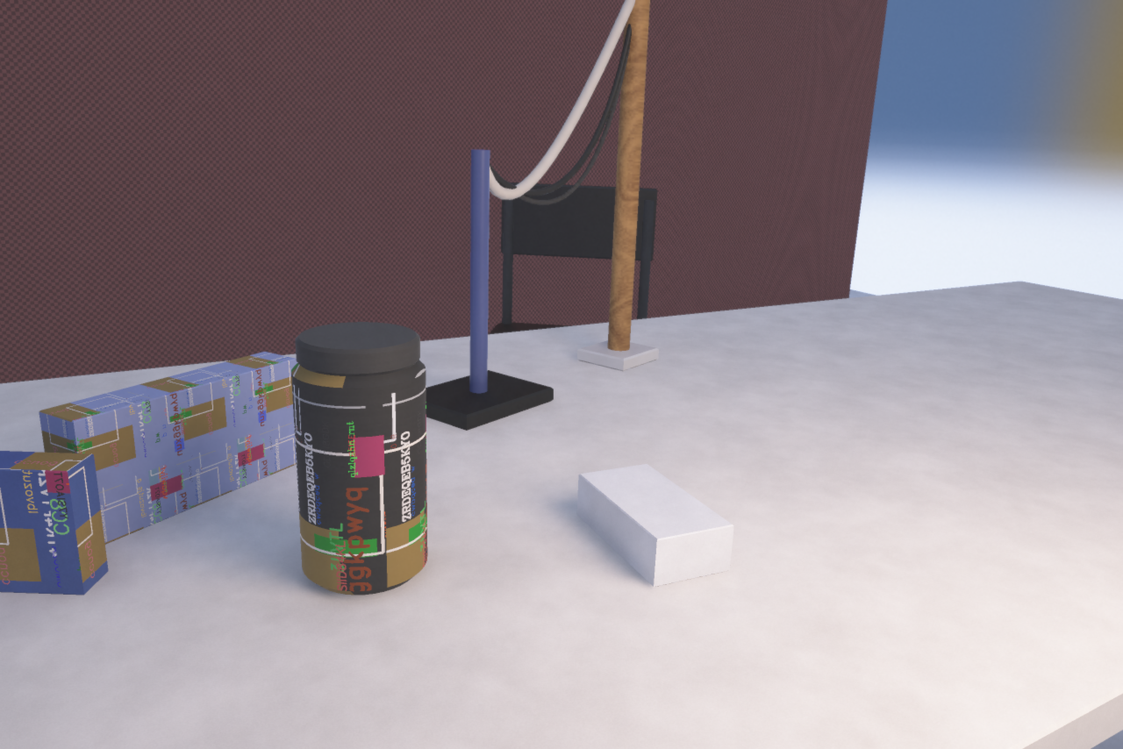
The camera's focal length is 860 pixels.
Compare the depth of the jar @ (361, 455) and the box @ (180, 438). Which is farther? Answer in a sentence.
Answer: The box is deeper.
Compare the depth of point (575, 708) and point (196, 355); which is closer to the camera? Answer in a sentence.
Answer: Point (575, 708) is in front.
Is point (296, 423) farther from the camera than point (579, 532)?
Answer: no
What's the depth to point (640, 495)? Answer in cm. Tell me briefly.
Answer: Close to 57.4 cm.
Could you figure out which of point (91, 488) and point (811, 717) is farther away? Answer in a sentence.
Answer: The more distant is point (91, 488).
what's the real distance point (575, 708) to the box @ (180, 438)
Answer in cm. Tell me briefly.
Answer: Straight line: 33.7 cm.
